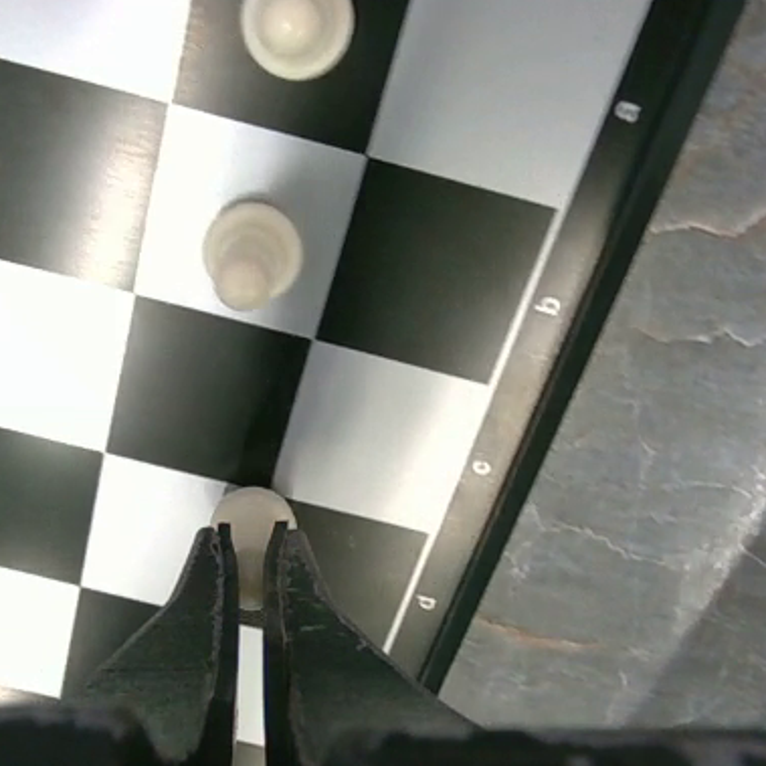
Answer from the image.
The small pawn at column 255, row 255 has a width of 0.016 meters.
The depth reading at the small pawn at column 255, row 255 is 0.136 meters.
